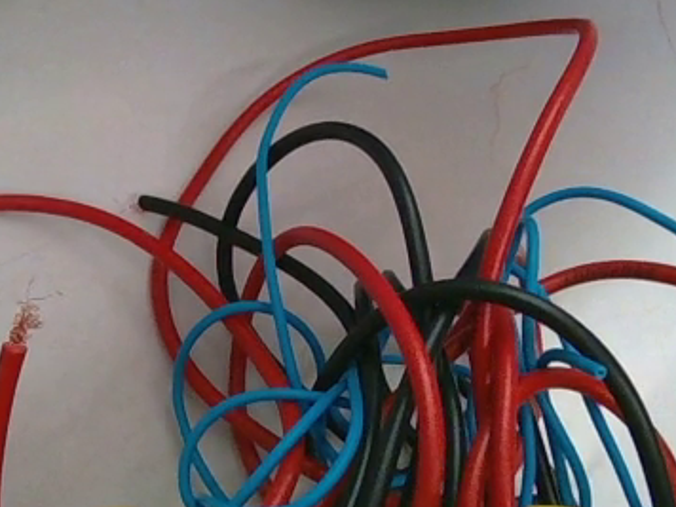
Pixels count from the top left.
The z-distance from the camera to point (x=177, y=209) is 149 mm.
Point (x=84, y=504) is at a depth of 123 mm.
Given point (x=261, y=4) and point (x=126, y=116), the farther one from the lens is point (x=261, y=4).
Judging by eye, point (x=610, y=198) is 220 mm from the camera.
